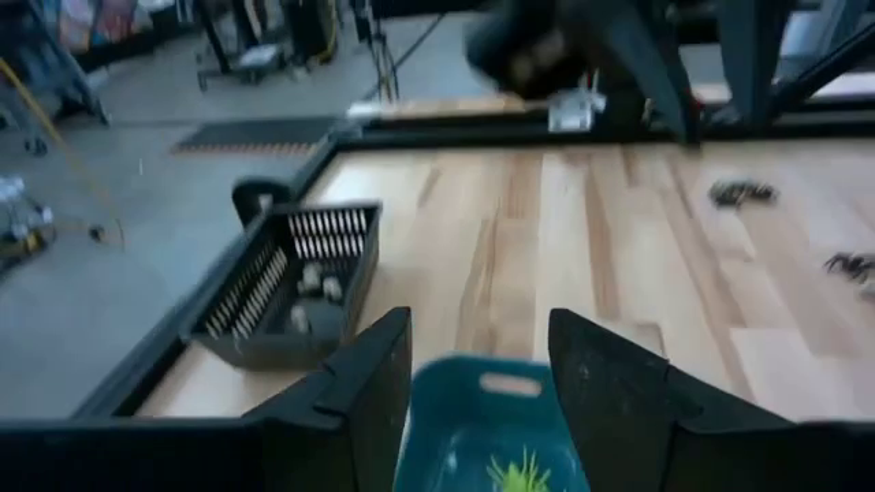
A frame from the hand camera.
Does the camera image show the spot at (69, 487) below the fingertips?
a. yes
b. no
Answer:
a
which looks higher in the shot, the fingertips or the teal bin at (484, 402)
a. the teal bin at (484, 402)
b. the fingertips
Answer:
b
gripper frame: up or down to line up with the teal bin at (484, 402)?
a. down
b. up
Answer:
a
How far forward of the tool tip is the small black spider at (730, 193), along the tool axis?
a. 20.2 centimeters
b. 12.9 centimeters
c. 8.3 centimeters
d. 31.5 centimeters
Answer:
d
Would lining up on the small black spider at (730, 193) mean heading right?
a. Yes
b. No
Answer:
a
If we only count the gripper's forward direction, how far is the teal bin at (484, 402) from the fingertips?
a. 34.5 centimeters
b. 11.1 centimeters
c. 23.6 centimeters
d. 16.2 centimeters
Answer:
b
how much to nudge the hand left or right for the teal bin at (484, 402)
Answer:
1.4 centimeters to the right
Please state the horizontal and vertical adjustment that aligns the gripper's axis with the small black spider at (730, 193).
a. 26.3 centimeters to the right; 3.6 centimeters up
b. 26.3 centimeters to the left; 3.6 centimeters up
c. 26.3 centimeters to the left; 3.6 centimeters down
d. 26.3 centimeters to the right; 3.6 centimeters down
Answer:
d
